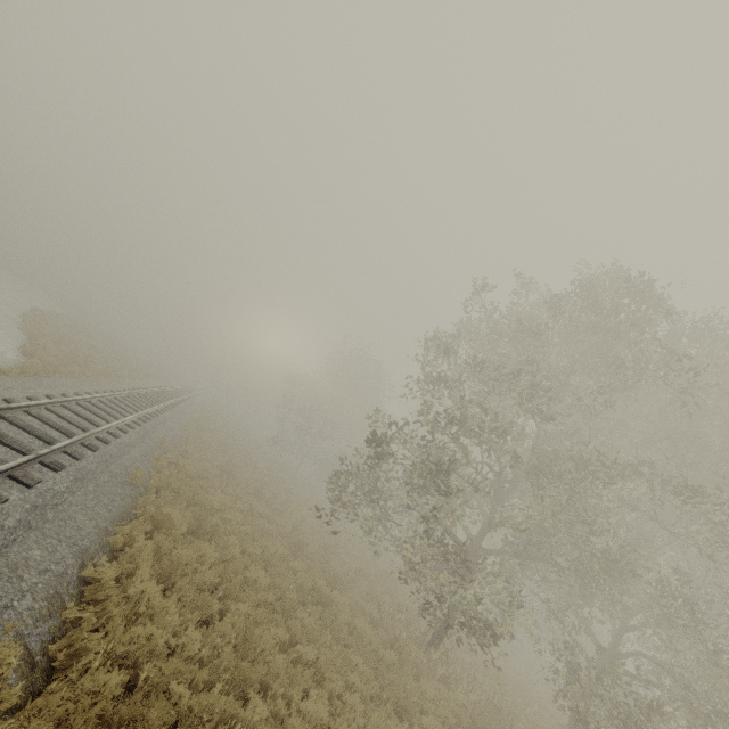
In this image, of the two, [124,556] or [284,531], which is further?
[284,531]

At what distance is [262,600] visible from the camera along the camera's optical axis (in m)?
9.30

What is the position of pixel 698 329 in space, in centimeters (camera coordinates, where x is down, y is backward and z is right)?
(-130, -1363, 1250)

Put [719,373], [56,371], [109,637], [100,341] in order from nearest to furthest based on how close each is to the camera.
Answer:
1. [109,637]
2. [719,373]
3. [56,371]
4. [100,341]

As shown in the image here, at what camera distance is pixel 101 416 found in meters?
13.4

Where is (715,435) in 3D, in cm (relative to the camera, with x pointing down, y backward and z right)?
(281, -1439, 1387)

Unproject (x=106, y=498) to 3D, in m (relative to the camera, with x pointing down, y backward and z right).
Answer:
(3.14, -8.54, -6.04)

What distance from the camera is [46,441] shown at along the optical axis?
28.7 feet

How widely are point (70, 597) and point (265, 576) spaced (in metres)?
6.11

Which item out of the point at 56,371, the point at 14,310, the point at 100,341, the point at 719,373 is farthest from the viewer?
the point at 100,341

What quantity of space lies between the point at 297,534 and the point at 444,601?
8.07m

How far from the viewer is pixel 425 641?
15.2 m

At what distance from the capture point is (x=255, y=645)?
275 inches

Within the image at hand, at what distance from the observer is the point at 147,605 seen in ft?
21.0

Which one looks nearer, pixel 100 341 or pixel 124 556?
pixel 124 556

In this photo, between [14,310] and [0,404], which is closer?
[0,404]

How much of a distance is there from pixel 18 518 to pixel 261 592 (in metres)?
5.84

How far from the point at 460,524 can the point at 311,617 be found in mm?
4987

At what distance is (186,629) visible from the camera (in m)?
6.80

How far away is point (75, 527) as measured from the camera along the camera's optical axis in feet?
22.3

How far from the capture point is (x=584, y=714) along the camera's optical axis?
34.0ft
